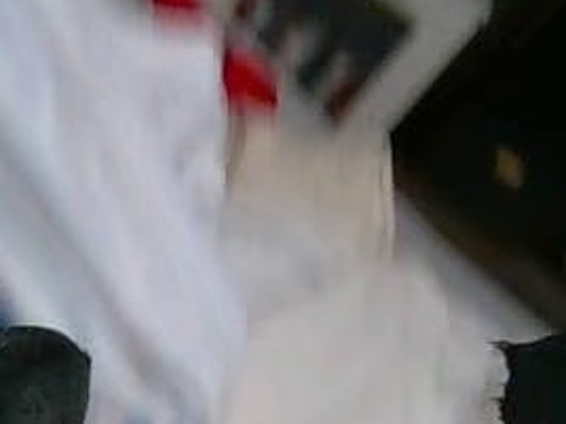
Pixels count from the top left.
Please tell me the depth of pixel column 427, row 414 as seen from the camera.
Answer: 40.2 centimeters
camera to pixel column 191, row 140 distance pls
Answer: 39.0 centimeters
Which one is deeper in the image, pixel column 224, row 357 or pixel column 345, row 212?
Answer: pixel column 345, row 212
